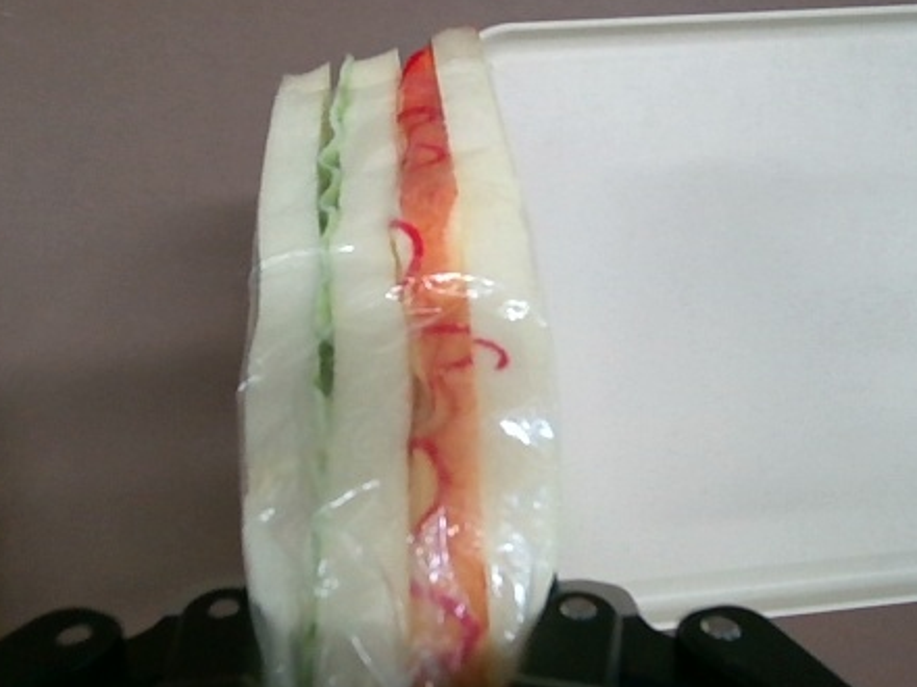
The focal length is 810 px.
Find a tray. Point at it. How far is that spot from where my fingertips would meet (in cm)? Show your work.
Where the fingertips would meet: at (416, 542), depth ≈ 16.3 cm
Tray: at (826, 294), depth ≈ 35.9 cm
Forward = object depth - fingertip depth = 35.9 - 16.3 = 19.6 cm
Right of the fingertips ≈ 16.8 cm
Down from the fingertips ≈ -4.8 cm
Total distance = √(forward² + right² + down²) = √(19.6² + 16.8² + (-4.8)²) = 26.3 cm
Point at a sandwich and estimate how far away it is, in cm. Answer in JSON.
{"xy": [399, 398], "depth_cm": 12.4}
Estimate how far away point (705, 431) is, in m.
0.36
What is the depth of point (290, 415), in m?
0.12
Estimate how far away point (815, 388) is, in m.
0.36
